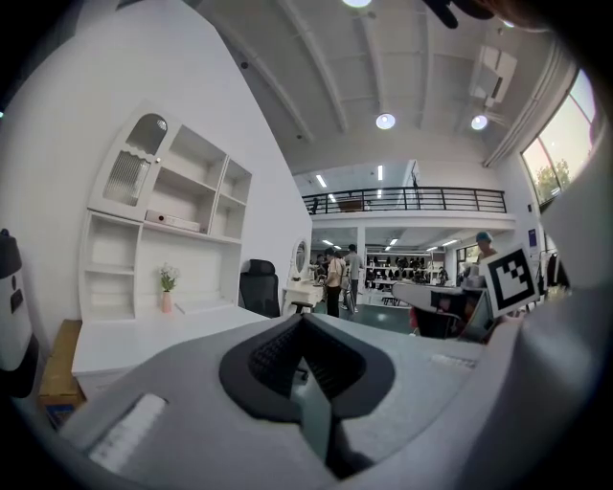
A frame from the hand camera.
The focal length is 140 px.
Is point [434, 241] less than 7 m away from where the picture was taken? Reply YES or NO.
YES
Point [392, 160] and point [342, 157]: distance (m)? Just the number.
1.79
the depth at point [227, 213] (m)? Just the number.
1.23
Give me the depth of point [365, 114]. Report lengths in m. Just the number.
3.73
how far point [227, 213] from point [211, 316]
Report lengths in m. Just the number.
0.88
At what distance from the camera does point [342, 157] appear (m)? Just the number.
4.80
